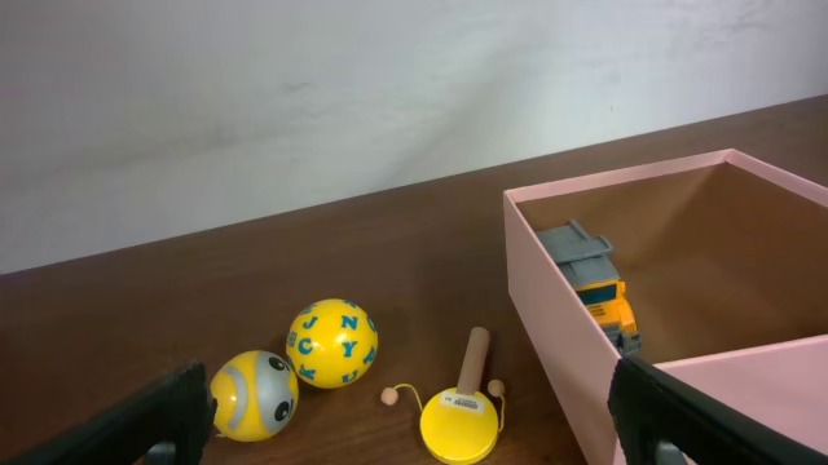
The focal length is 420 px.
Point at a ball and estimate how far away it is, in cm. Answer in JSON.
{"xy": [331, 336], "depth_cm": 28.1}
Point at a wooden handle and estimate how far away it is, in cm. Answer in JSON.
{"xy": [479, 340], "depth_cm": 31.4}
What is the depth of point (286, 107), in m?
0.543
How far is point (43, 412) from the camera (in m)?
0.341
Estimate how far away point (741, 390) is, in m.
0.173
